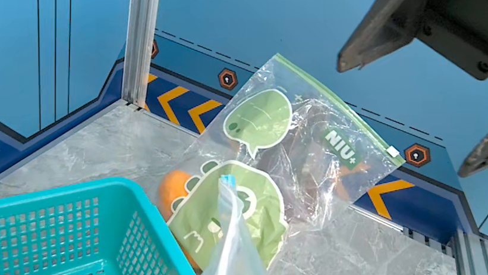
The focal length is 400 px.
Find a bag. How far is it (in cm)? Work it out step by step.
Location: (301, 153)
Opposite edges: (219, 113), (312, 230)
Apparent size = sqrt((312 - 219)^2 + (230 - 113)^2) = 149 px
Real size ≈ 21.4 cm
Distance = focal length * real size / apparent size = 400 * 21.4 / 149 = 57.4 cm
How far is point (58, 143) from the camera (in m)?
0.735
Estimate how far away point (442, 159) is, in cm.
73.3
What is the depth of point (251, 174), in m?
0.543
